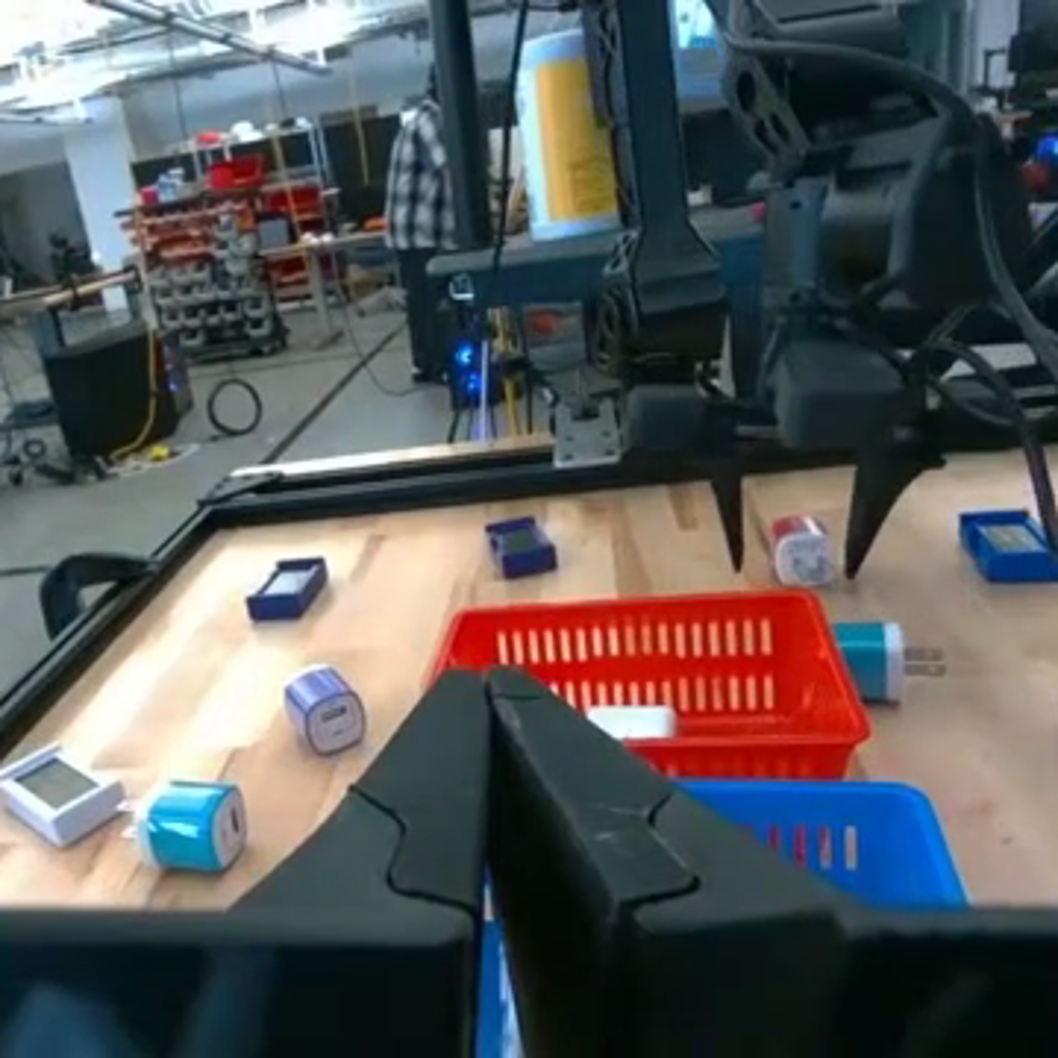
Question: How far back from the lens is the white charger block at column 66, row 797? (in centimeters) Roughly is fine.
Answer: I'd estimate 42 centimeters.

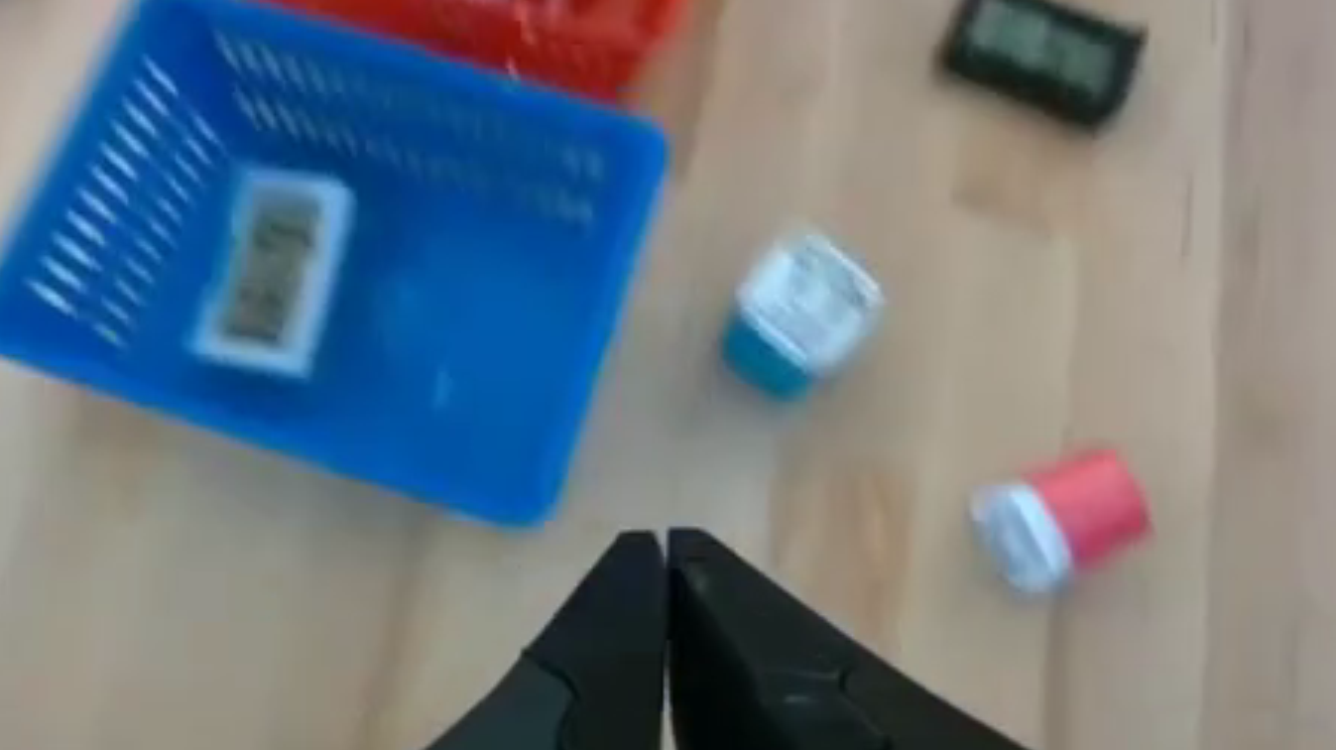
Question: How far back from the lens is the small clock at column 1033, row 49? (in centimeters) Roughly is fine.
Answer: I'd estimate 32 centimeters.

